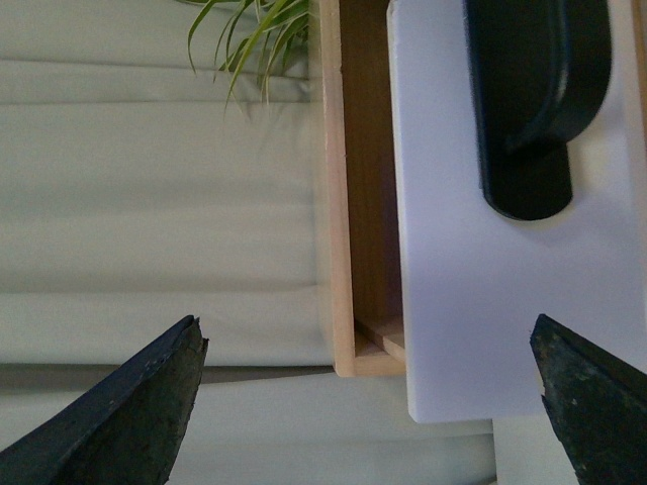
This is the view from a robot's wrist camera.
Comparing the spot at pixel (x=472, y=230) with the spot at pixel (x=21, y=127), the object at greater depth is the spot at pixel (x=21, y=127).
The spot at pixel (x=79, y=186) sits 47.8cm from the camera.
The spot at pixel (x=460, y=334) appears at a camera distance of 12.2cm.
